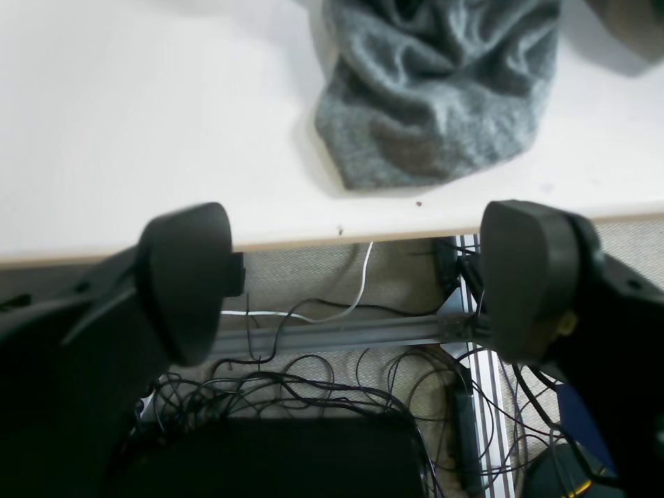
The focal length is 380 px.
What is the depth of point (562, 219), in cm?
7.3
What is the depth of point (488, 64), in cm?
14.7
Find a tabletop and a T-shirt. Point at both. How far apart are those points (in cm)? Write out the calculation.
Tabletop: at (85, 134), depth ≈ 17.4 cm
T-shirt: at (435, 99), depth ≈ 13.8 cm
Offset across the image ≈ 15.4 cm
Depth offset = 17.4 − 13.8 = 3.6 cm
Total distance = √(offset across the image² + depth offset²) = √(15.4² + 3.6²) = 15.8 cm
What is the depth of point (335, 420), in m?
0.839
